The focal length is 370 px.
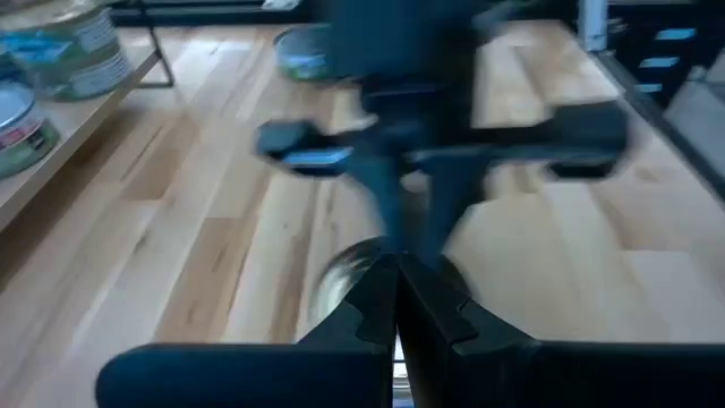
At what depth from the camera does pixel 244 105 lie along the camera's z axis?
40.2cm

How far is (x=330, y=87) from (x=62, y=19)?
242 millimetres

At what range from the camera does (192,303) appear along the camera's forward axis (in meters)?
0.237

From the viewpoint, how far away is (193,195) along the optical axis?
307mm

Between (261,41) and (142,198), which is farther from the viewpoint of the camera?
(261,41)

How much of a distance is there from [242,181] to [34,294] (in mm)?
159

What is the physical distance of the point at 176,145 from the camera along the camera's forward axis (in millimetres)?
355

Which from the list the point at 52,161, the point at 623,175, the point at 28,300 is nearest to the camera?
the point at 28,300

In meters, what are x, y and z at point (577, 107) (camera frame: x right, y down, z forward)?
(0.089, -0.042, 0.153)

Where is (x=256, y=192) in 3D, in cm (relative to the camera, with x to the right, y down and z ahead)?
(-9.1, -1.3, 30.7)

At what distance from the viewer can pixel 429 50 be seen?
12.9 centimetres

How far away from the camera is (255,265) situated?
25.5cm

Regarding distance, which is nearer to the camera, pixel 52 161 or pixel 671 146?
pixel 52 161

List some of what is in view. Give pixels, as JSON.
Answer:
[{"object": "can", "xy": [347, 272]}]

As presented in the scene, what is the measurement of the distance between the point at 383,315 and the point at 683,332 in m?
0.242

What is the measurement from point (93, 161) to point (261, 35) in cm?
30.2

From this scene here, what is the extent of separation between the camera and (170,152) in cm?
34.8

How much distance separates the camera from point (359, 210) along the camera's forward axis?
0.948 ft
